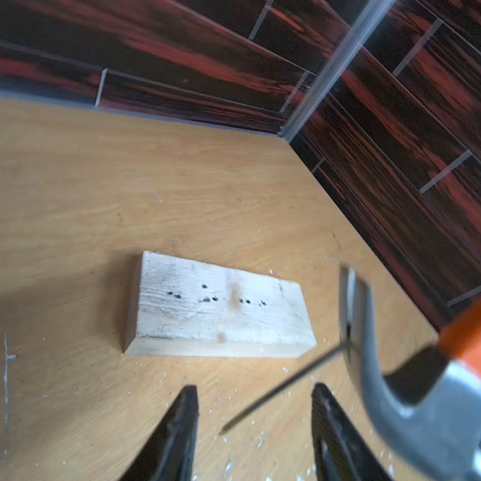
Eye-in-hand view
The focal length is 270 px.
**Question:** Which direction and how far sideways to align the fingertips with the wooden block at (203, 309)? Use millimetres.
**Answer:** Maybe 41 mm left.

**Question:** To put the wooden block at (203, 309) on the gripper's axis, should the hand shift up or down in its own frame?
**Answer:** Move the gripper down.

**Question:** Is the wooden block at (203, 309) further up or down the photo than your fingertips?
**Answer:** In the photo, the wooden block at (203, 309) appears further up.

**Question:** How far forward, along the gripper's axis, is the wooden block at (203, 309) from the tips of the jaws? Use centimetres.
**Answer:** Still 13.7 cm.

